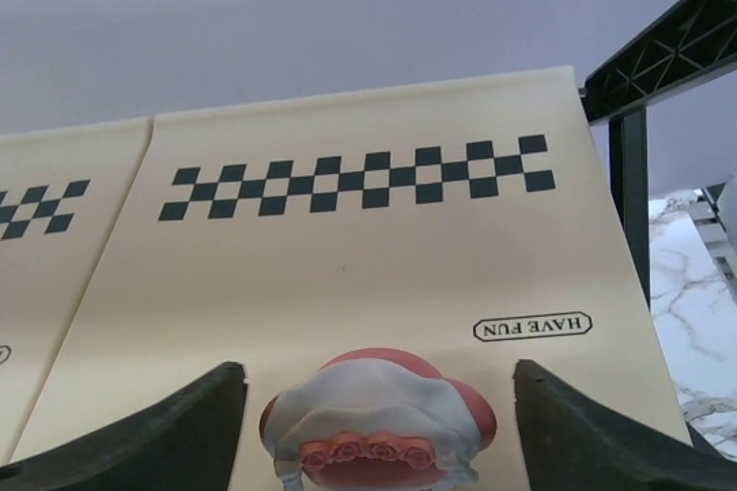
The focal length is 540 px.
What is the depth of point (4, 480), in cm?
7.2
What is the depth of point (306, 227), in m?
0.239
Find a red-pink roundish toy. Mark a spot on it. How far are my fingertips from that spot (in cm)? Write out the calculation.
Where the fingertips would meet: pixel (377, 375), depth ≈ 14.9 cm
Red-pink roundish toy: pixel (385, 431), depth ≈ 11.6 cm
Forward = object depth - fingertip depth = 11.6 - 14.9 = -3.3 cm
Right of the fingertips ≈ 0.3 cm
Down from the fingertips ≈ 0.8 cm
Total distance = √(forward² + right² + down²) = √((-3.3)² + 0.3² + 0.8²) = 3.4 cm
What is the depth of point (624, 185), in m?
0.268
